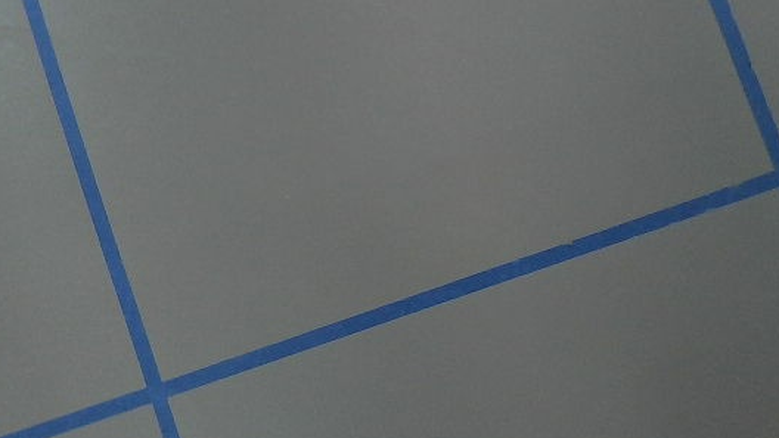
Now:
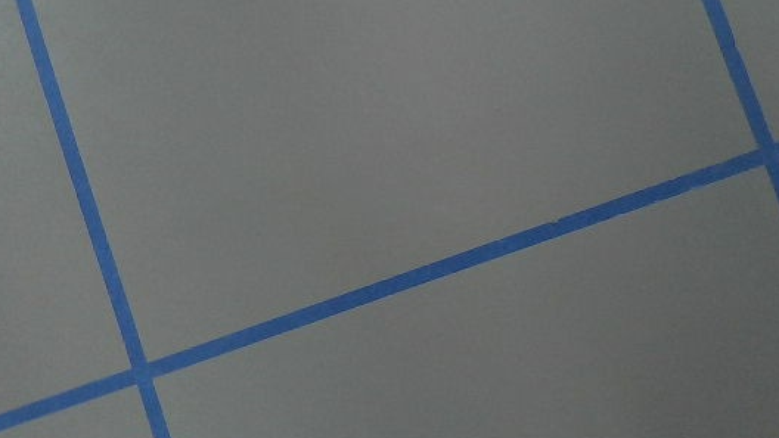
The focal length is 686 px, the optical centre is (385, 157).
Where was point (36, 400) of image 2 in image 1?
[52, 419]
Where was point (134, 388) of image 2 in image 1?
[149, 407]
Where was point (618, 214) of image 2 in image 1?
[633, 236]
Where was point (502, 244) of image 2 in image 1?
[515, 265]
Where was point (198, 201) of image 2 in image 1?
[211, 222]
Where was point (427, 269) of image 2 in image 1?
[439, 290]
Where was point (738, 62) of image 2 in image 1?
[755, 82]
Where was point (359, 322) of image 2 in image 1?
[371, 343]
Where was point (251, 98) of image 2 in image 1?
[263, 119]
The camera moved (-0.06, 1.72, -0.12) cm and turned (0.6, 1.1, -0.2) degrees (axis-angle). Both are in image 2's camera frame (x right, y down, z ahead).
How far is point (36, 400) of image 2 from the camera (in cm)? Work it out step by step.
Match in image 1: (52, 419)
Lens distortion: small
With the camera's turn undone = (52, 419) rotated by (-0.6, -1.1, 0.2) degrees = (33, 429)
Disparity in y = 429 - 400 = 29 px
Pixels from centre = 429 - 157 = 272 px
Depth = (focal length * move down - pixels from centre * move ahead) / disparity = (686 * 1.72 - 272 * (-0.12)) / 29 = (1179.92 - (-32.64)) / 29 = 1212.56 / 29 = 41.8 cm
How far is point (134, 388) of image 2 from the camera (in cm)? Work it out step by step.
Match in image 1: (149, 407)
Lens distortion: small
With the camera's turn undone = (149, 407) rotated by (-0.6, -1.1, 0.2) degrees = (132, 416)
Disparity in y = 416 - 388 = 28 px
Pixels from centre = 416 - 157 = 259 px
Depth = (focal length * move down - pixels from centre * move ahead) / disparity = (686 * 1.72 - 259 * (-0.12)) / 28 = (1179.92 - (-31.08)) / 28 = 1211 / 28 = 43.2 cm
